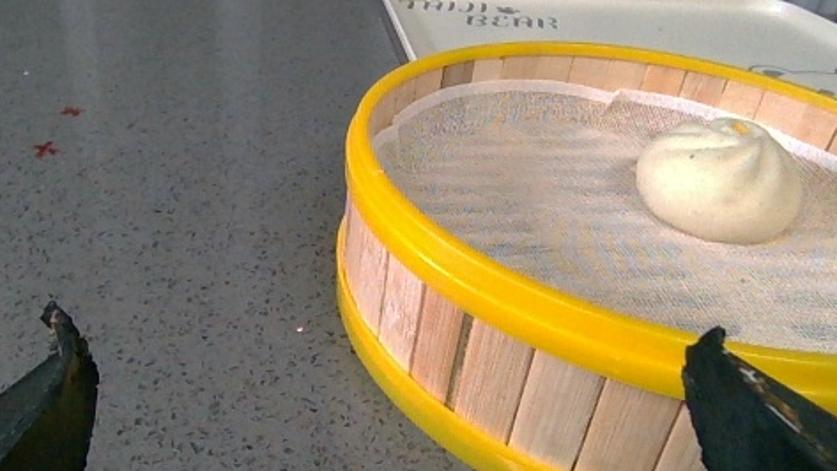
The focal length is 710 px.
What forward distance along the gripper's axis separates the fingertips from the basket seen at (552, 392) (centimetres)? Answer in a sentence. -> Along where the gripper points, the separation between its tips and the basket seen at (552, 392) is 5.5 centimetres.
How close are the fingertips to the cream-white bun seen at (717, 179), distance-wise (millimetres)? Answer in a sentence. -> The straight-line distance between the gripper tips and the cream-white bun seen at (717, 179) is 212 millimetres.
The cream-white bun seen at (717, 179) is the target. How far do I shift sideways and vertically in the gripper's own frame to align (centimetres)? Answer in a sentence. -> It's 13.7 centimetres right and 4.8 centimetres down in the gripper's frame.
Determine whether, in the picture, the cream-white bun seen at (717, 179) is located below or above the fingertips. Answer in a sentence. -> The cream-white bun seen at (717, 179) appears above the fingertips in the picture.
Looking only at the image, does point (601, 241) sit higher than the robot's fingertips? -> Yes.
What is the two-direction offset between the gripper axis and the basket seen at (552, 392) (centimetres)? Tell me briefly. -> The gripper should go 5.0 centimetres right and 5.8 centimetres down.
